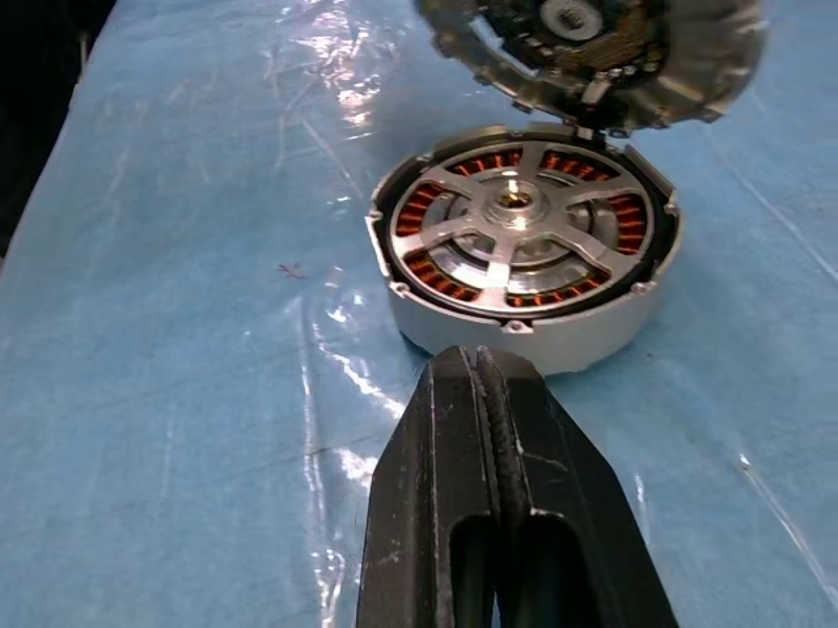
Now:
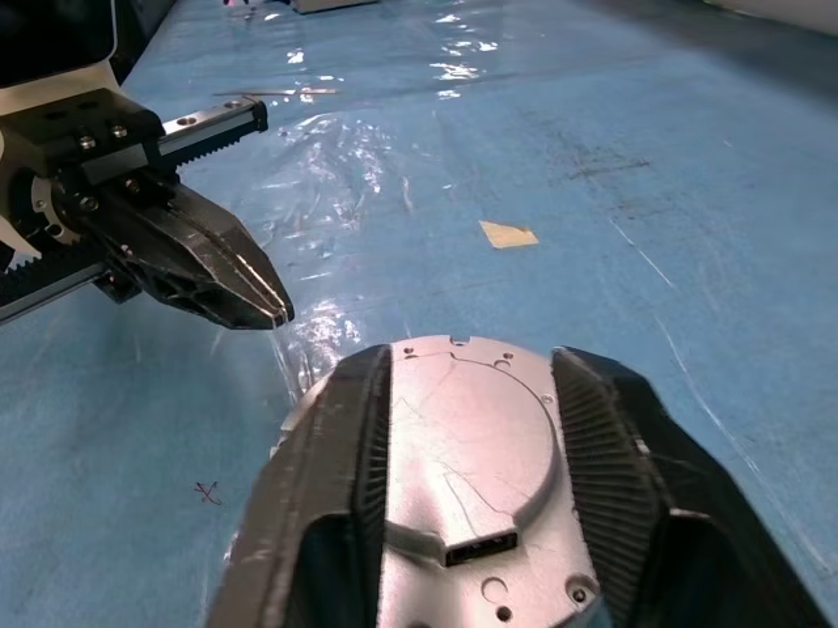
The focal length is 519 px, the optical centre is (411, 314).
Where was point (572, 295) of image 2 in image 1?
hidden
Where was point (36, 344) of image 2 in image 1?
[109, 177]
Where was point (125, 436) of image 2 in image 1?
[208, 237]
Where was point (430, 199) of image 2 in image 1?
hidden
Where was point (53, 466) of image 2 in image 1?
[149, 262]
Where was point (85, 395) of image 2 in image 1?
[165, 211]
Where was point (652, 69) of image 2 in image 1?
out of view
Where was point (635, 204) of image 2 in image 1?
hidden
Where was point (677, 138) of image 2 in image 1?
out of view
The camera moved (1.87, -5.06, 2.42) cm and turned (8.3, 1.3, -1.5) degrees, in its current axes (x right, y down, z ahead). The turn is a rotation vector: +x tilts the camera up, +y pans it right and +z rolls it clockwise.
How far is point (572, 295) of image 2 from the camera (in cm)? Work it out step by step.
Same point in image 1: hidden, so can't triangulate
Depth by eye: about 23.9 cm
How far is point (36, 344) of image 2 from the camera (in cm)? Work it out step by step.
Same point in image 1: (109, 177)
Lens distortion: small
Corrected for the turn = (109, 177) rotated by (-8.3, -1.3, 1.5) degrees = (105, 246)
Parallax in y = 246 - 344 = -98 px
Pixels from centre = 246 - 314 = -68 px
Depth = (focal length * move down - pixels from centre * move ahead) / parallax = (519 * (-5.06) - (-68) * 2.42) / (-98) = (-2626.14 - (-164.56)) / (-98) = -2461.58 / (-98) = 25.1 cm
